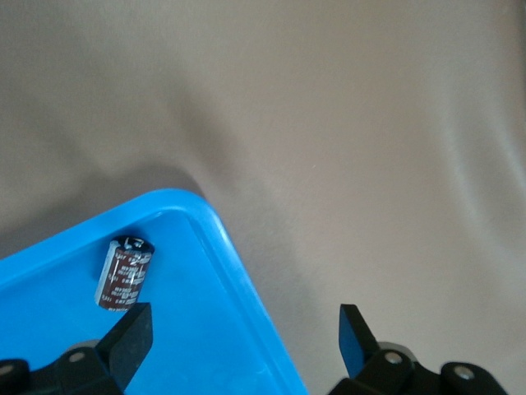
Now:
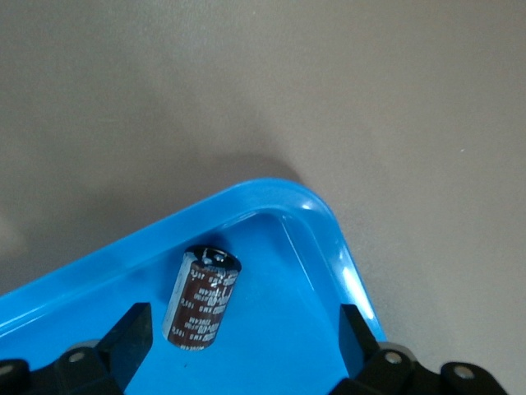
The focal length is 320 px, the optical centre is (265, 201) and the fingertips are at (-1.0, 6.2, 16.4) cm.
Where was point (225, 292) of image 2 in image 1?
[142, 268]
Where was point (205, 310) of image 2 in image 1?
[126, 282]
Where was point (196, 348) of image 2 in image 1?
[120, 309]
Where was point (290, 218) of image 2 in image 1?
[188, 216]
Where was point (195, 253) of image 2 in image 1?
[119, 241]
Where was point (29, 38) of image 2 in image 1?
out of view
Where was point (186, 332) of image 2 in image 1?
[112, 298]
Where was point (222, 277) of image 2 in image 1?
[139, 258]
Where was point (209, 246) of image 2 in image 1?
[130, 236]
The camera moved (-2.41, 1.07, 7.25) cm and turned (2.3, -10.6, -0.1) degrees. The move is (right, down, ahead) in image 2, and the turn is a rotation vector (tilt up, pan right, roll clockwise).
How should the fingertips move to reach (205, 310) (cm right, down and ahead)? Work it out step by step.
In image 1: (126, 282)
Lens distortion: small
With the camera's turn undone = (126, 282) rotated by (-2.3, 10.6, 0.1) degrees = (191, 290)
Disparity in y = 290 - 310 = -20 px
Pixels from centre = 290 - 201 = 89 px
Depth = (focal length × move down - pixels from centre × move ahead) / disparity = (320 × 1.07 - 89 × 7.25) / (-20) = (342.4 - 645.25) / (-20) = -302.85 / (-20) = 15.1 cm
Right of the camera = (x - centre x) × depth / focal length = (205 - 265) × 15.1 / 320 = -2.8 cm
Down from the camera = (y - centre y) × depth / focal length = (310 - 201) × 15.1 / 320 = 5.1 cm
Offset = (right, down, depth) - fingertips = (-2.8, 5.1, 15.1) - (-1.0, 6.2, 16.4) = (-1.8, -1.1, -1.3) cm
If I closed now, would that point be between the fingertips? maybe
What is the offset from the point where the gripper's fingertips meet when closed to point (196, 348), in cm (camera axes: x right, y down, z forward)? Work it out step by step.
In image 1: (120, 309)
Lens distortion: small
With the camera's turn undone = (120, 309) rotated by (-2.3, 10.6, 0.1) degrees = (185, 316)
Disparity in y = 316 - 348 = -32 px
Pixels from centre = 316 - 201 = 115 px
Depth = (focal length × move down - pixels from centre × move ahead) / disparity = (320 × 1.07 - 115 × 7.25) / (-32) = (342.4 - 833.75) / (-32) = -491.35 / (-32) = 15.4 cm
Right of the camera = (x - centre x) × depth / focal length = (196 - 265) × 15.4 / 320 = -3.3 cm
Down from the camera = (y - centre y) × depth / focal length = (348 - 201) × 15.4 / 320 = 7.1 cm
Offset = (right, down, depth) - fingertips = (-3.3, 7.1, 15.4) - (-1.0, 6.2, 16.4) = (-2.3, 0.9, -1.0) cm
If I closed now, would that point be between the fingertips? maybe
